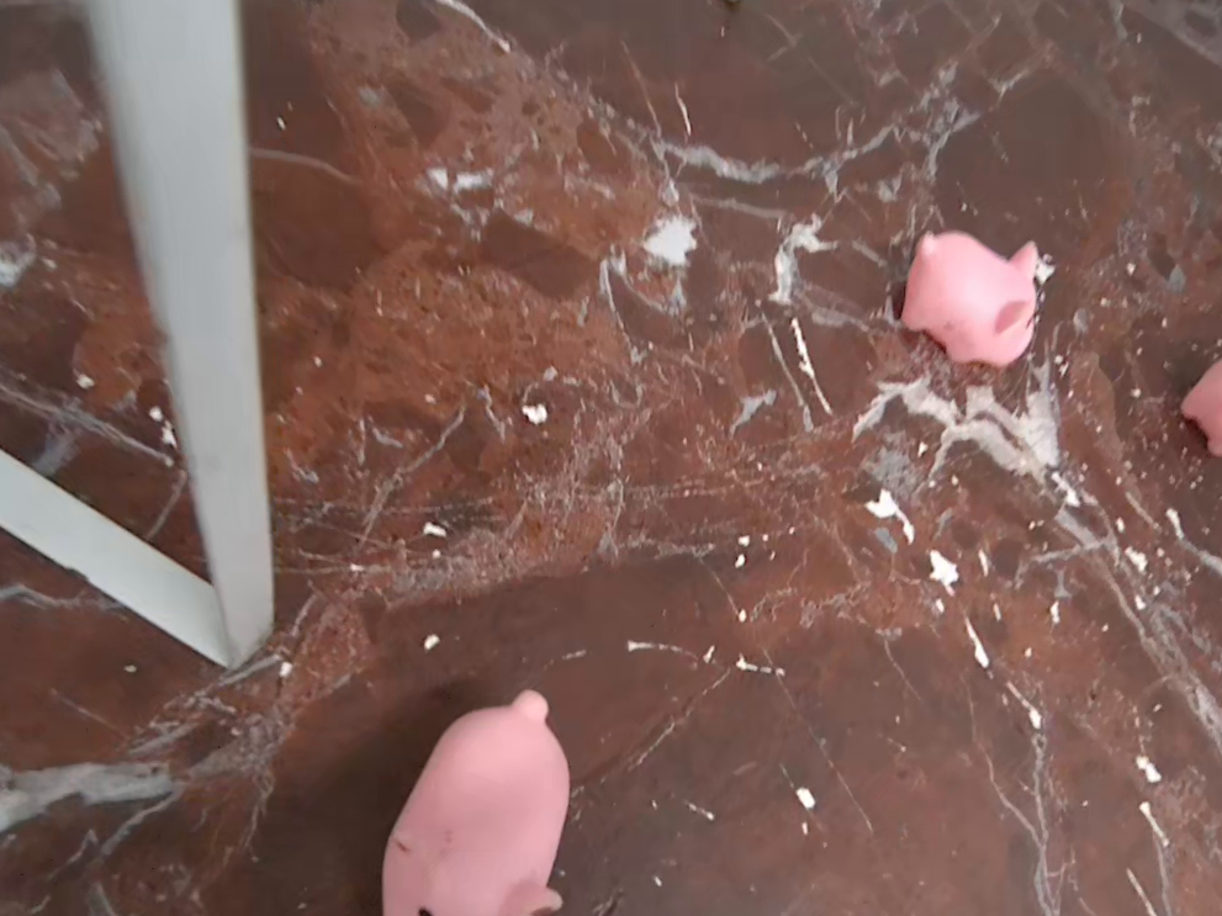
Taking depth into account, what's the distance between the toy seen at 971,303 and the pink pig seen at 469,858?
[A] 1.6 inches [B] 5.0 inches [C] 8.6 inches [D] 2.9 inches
C
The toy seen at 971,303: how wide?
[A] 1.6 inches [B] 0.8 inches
A
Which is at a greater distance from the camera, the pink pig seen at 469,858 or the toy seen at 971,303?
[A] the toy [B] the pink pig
A
